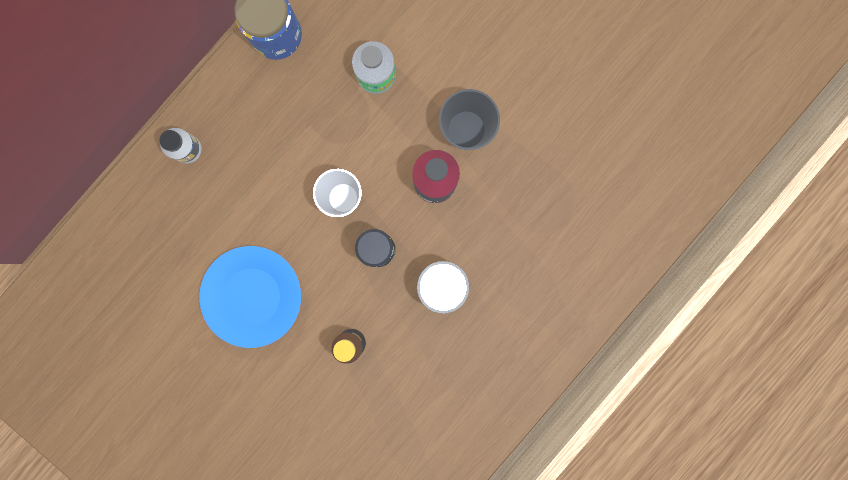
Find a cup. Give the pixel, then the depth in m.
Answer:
(337, 192), 1.429 m

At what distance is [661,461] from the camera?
2.164 metres

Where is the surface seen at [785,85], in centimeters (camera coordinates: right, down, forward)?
(55.8, -23.9, 143.9)

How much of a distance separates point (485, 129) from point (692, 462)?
114.0 centimetres

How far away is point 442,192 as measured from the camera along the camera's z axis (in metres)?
1.297

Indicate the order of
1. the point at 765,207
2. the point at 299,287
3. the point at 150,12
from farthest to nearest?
the point at 150,12 > the point at 299,287 > the point at 765,207

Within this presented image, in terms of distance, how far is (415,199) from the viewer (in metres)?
1.433

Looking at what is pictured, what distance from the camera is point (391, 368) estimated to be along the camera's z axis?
142.6 cm

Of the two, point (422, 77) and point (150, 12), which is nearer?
point (422, 77)

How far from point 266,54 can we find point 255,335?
42.5 centimetres

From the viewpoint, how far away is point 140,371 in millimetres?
1425

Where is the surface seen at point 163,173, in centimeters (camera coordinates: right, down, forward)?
(-40.1, -10.2, 143.4)

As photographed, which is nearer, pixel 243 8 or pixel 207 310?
pixel 243 8

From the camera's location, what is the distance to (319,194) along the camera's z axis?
1.360 m

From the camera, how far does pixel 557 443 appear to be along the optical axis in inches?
51.79

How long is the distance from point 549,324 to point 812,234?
3.440 ft

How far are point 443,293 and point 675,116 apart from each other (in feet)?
1.520

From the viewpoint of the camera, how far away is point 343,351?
1.291 meters

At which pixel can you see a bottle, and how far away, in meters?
(374, 67), 1.322 meters
